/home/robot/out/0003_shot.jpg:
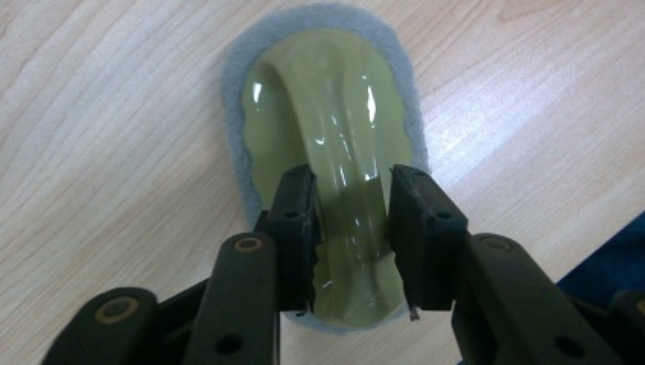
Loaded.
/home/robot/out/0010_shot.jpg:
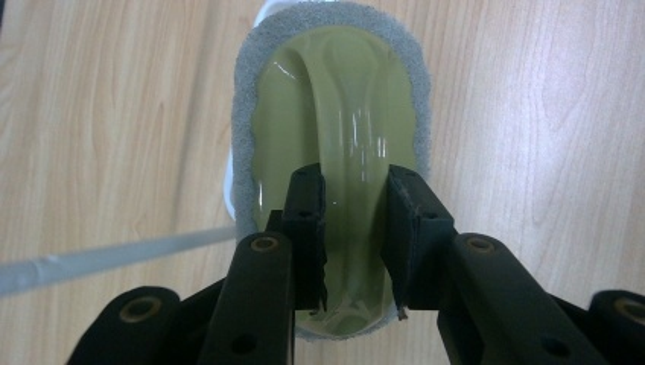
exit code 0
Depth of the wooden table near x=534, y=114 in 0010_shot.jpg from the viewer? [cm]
about 20.5 centimeters
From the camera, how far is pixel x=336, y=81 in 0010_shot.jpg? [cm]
about 9.8 centimeters
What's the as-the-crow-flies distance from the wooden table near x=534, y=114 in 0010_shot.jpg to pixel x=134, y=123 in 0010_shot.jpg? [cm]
about 29.5 centimeters
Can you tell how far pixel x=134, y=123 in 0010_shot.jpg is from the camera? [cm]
about 27.1 centimeters
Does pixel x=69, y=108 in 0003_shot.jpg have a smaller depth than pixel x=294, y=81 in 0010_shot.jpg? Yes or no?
no
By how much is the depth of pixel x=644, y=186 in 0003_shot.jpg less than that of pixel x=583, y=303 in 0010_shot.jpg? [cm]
2.8 centimeters
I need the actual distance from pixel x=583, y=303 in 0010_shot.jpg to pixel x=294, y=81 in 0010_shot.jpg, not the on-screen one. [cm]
about 21.7 centimeters
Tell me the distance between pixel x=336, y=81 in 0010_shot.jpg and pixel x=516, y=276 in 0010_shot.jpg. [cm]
about 6.8 centimeters
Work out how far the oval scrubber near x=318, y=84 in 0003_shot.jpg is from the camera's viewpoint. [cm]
about 9.8 centimeters
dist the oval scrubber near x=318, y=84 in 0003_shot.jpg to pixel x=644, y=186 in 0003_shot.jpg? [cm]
about 18.5 centimeters
